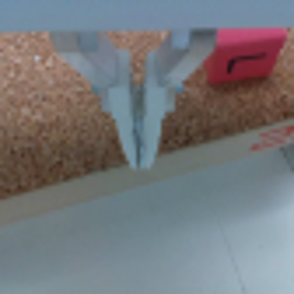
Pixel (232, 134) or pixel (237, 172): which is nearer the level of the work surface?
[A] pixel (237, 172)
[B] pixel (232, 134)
A
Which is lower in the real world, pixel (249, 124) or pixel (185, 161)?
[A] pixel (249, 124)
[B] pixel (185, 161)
B
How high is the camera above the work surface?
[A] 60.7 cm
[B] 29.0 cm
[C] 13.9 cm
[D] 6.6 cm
B
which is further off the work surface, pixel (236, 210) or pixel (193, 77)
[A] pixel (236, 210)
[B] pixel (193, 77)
B
